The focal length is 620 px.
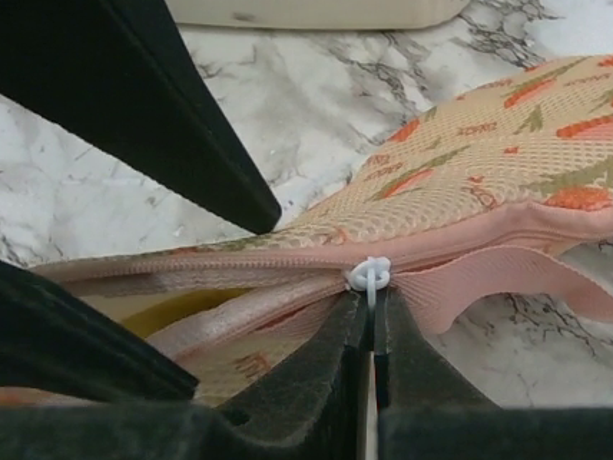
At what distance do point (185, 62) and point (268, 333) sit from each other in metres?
0.064

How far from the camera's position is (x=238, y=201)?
13.7 cm

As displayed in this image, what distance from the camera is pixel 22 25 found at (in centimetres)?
11.7

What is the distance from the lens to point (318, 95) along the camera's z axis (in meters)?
0.389

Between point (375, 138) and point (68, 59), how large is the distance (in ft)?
0.841

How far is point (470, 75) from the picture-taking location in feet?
1.209

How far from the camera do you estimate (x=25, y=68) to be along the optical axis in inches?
5.03

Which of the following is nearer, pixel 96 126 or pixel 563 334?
pixel 96 126

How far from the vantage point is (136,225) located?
37.0 cm

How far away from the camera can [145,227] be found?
368 mm

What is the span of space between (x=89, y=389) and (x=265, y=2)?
33.9 cm

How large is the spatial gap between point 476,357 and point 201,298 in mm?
176

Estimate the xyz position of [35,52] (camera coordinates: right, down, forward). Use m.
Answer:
(-0.049, -0.033, 0.122)

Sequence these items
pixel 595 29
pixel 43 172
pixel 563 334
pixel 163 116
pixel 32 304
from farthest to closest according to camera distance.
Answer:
pixel 43 172, pixel 595 29, pixel 563 334, pixel 163 116, pixel 32 304

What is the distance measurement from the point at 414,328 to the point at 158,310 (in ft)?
0.203

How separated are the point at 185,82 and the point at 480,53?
0.302 meters

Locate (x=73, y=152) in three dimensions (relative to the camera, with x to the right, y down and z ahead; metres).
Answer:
(-0.143, -0.049, 0.413)

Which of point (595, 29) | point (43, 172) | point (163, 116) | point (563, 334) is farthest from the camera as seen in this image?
point (43, 172)

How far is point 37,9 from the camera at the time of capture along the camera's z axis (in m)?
0.112

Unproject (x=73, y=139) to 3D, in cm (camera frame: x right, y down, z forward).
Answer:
(-14.5, -5.8, 42.0)

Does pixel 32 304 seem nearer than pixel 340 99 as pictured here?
Yes

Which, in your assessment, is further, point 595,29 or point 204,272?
point 595,29

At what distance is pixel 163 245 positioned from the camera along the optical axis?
358mm
